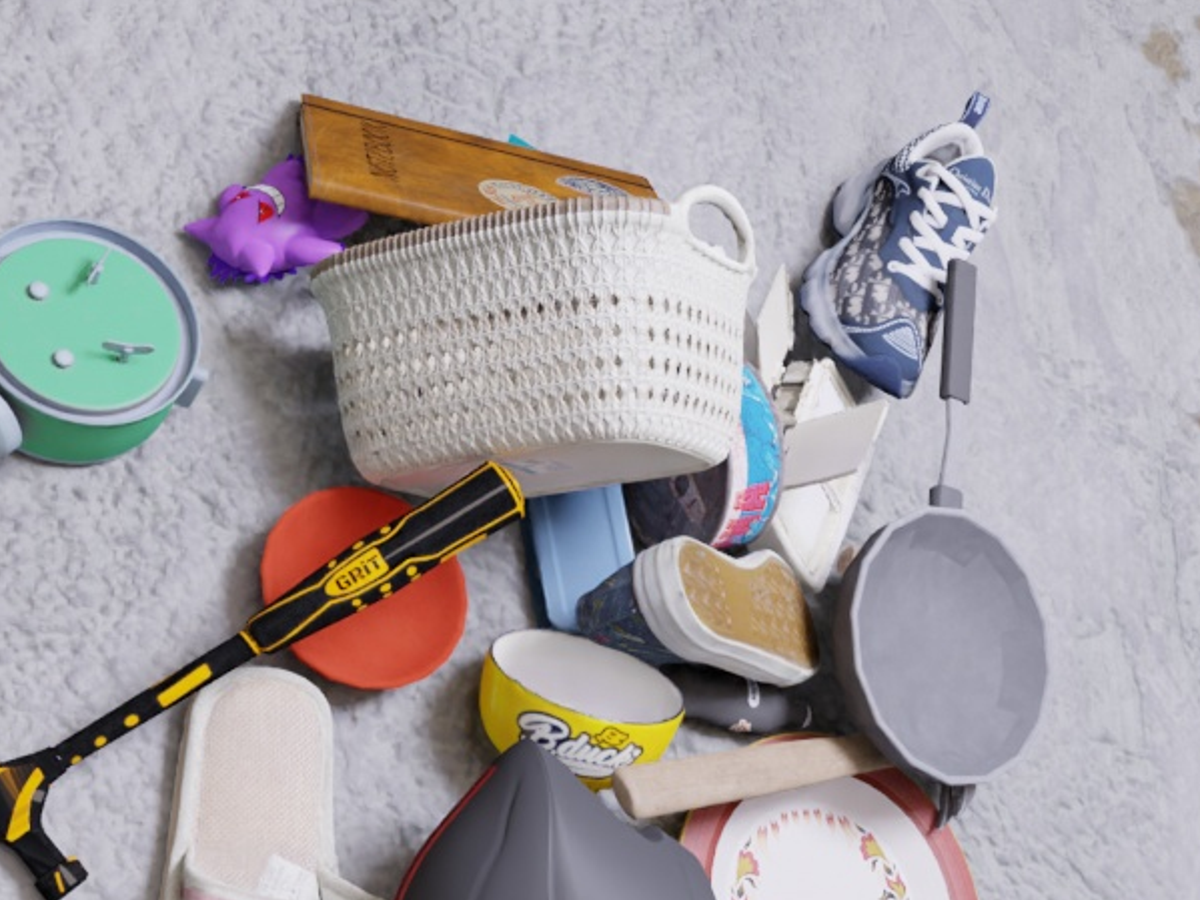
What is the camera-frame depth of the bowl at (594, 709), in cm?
105.9
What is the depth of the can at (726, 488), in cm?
114.7
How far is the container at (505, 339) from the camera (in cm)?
104.4
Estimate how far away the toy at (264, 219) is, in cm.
109.0
